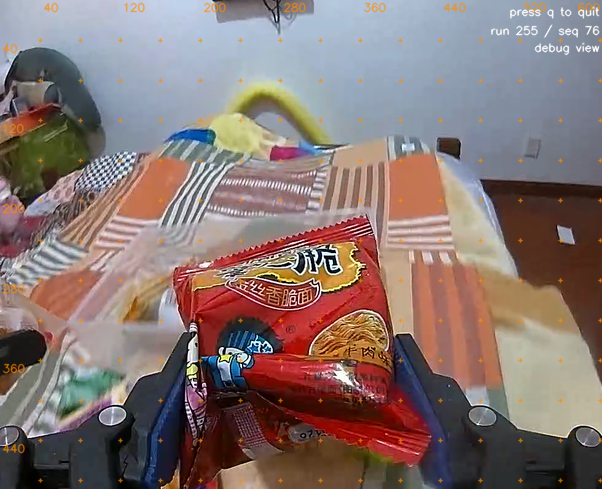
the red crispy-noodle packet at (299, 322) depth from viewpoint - 10.3 cm
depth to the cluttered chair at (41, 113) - 140.5 cm
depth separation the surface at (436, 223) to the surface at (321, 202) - 11.1 cm
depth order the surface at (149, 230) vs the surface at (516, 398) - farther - the surface at (149, 230)
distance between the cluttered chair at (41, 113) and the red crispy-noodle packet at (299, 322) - 189.5 cm
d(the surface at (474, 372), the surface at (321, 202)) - 46.7 cm
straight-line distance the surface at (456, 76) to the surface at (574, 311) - 106.6 cm
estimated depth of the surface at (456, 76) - 142.8 cm
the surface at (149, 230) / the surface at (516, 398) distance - 65.4 cm
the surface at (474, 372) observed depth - 24.8 cm
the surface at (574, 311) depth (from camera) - 104.2 cm
